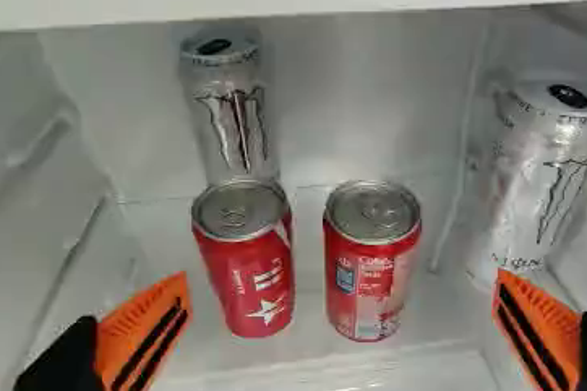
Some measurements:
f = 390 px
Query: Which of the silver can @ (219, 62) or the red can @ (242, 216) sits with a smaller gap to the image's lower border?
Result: the red can
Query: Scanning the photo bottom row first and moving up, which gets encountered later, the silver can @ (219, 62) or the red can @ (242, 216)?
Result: the silver can
